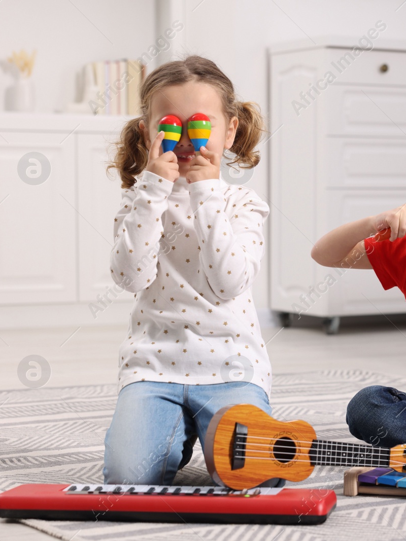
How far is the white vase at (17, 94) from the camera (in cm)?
620.9
